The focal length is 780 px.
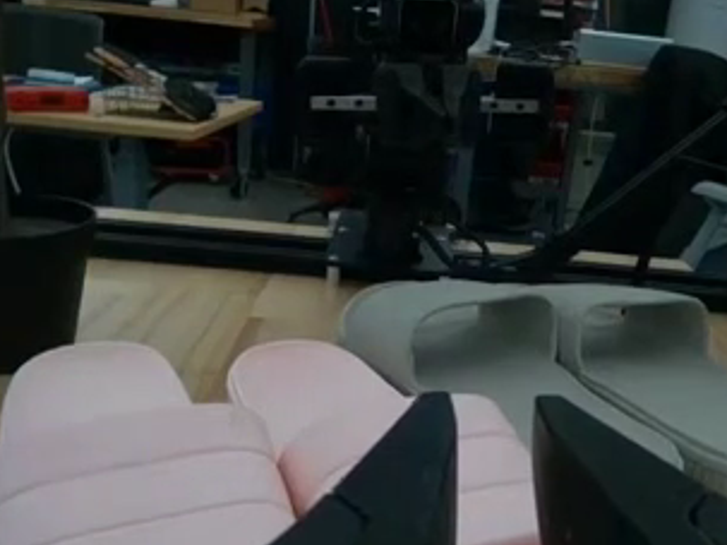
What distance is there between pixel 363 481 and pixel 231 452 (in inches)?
7.37

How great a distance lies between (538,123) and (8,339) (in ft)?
1.38

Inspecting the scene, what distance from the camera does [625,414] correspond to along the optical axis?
0.38 meters

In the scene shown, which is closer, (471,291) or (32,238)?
(471,291)

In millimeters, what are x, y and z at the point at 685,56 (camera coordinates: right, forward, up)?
(1004, 2370, 674)

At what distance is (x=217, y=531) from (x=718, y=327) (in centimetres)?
64.7

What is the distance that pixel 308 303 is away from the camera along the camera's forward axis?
2.351 feet

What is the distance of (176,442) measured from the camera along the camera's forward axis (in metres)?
0.26

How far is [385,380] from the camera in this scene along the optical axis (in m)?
0.39

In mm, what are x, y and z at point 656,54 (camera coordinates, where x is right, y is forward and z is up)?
(937, 2438, 698)

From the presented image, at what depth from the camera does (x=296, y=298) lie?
72.8 centimetres

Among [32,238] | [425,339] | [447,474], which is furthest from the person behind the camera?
[32,238]

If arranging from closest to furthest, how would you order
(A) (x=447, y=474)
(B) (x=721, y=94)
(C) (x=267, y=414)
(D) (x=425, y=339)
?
(A) (x=447, y=474) → (C) (x=267, y=414) → (D) (x=425, y=339) → (B) (x=721, y=94)

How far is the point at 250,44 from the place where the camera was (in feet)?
18.45

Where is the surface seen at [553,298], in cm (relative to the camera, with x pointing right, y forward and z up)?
(11.0, 44.4, -1.5)

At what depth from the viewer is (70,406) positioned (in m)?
0.33

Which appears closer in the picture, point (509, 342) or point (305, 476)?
point (305, 476)

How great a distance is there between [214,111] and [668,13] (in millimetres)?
3478

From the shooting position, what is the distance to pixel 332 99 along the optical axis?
0.59 meters

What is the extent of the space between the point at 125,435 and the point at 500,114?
43.3 cm

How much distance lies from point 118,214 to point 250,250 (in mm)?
194

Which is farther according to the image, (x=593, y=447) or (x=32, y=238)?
(x=32, y=238)

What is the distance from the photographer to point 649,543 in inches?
2.49
